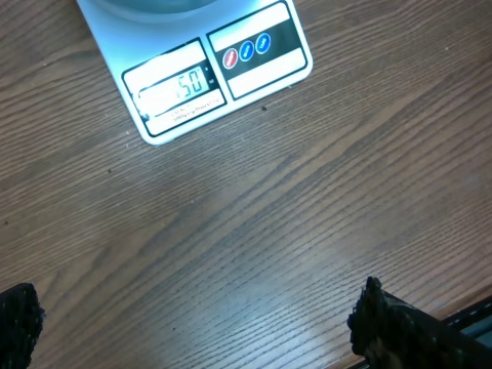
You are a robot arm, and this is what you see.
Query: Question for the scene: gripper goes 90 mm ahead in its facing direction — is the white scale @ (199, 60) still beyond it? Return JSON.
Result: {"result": true}
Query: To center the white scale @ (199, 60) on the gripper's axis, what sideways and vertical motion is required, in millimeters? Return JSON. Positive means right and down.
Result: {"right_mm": -3, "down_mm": -45}
